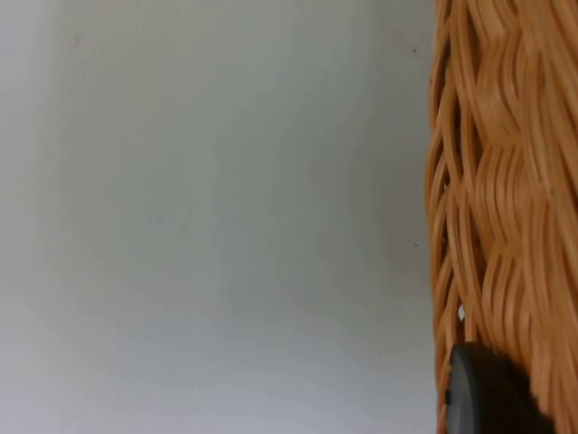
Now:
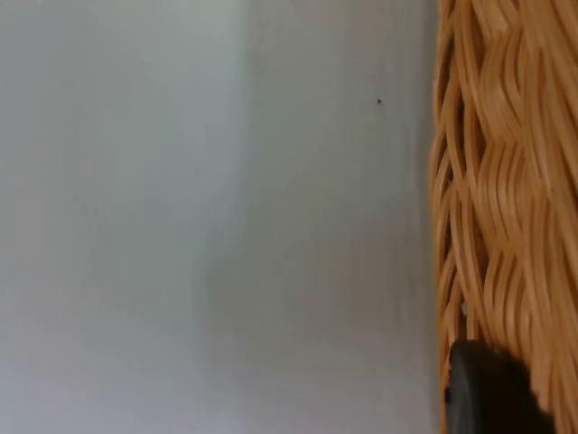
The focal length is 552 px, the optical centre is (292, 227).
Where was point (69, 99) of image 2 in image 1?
[269, 44]
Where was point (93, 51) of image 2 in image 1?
[279, 22]
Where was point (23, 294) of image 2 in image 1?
[248, 135]
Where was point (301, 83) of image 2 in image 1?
[376, 48]
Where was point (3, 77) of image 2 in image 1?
[239, 29]
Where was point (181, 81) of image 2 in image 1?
[319, 41]
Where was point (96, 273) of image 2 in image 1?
[280, 130]
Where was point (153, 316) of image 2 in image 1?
[306, 155]
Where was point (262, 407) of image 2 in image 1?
[357, 209]
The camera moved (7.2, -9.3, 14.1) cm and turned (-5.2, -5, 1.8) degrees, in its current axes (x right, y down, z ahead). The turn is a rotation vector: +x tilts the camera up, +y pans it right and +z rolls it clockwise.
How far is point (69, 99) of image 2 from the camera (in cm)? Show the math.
Same point in image 1: (269, 44)
Lens distortion: small
Corrected for the turn = (269, 44) rotated by (5.2, 5, -1.8) degrees = (311, -13)
Shift in x = 311 - 69 = 242 px
Pixels from centre = 311 - 292 = 19 px
Depth = (focal length * move right - pixels from centre * move ahead) / shift = (552 * 7.2 - 19 * 14.1) / 242 = (3974.4 - 267.9) / 242 = 3706.5 / 242 = 15.3 cm
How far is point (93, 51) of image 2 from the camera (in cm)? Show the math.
Same point in image 1: (279, 22)
Lens distortion: small
Corrected for the turn = (279, 22) rotated by (5.2, 5, -1.8) degrees = (320, -38)
Shift in x = 320 - 93 = 227 px
Pixels from centre = 320 - 292 = 28 px
Depth = (focal length * move right - pixels from centre * move ahead) / shift = (552 * 7.2 - 28 * 14.1) / 227 = (3974.4 - 394.8) / 227 = 3579.6 / 227 = 15.8 cm
